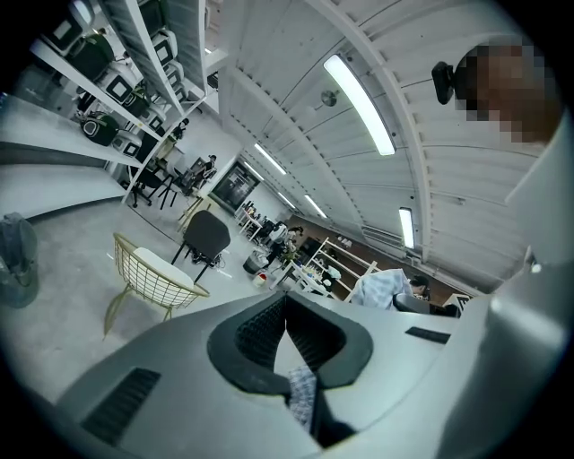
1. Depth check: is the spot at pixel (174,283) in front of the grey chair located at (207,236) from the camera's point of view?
Yes.
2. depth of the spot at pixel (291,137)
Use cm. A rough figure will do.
The depth is 287 cm.
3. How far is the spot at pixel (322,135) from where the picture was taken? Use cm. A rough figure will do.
About 223 cm from the camera.
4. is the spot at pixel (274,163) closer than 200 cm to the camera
No.
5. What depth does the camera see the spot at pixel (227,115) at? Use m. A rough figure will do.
The camera is 3.33 m from the spot at pixel (227,115).
